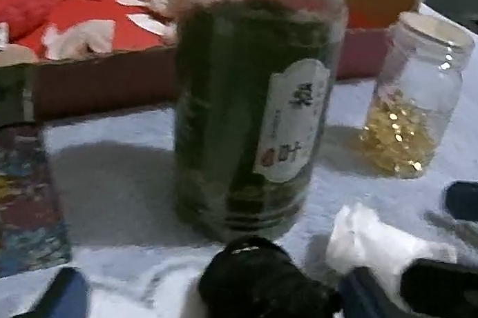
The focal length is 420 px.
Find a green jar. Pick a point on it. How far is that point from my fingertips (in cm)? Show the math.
Where the fingertips would meet: pixel (212, 273), depth: about 13.1 cm
Green jar: pixel (257, 92), depth: about 12.5 cm
Ahead = object depth - fingertip depth = 12.5 - 13.1 = -0.6 cm
Right of the fingertips: about 1.4 cm
Down from the fingertips: about -5.6 cm
Straight-line distance = sqrt(ahead^2 + right^2 + down^2) = sqrt((-0.6)^2 + 1.4^2 + (-5.6)^2) = 5.8 cm
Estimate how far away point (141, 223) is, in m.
0.169
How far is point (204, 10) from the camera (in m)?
0.118
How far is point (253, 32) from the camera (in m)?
0.114
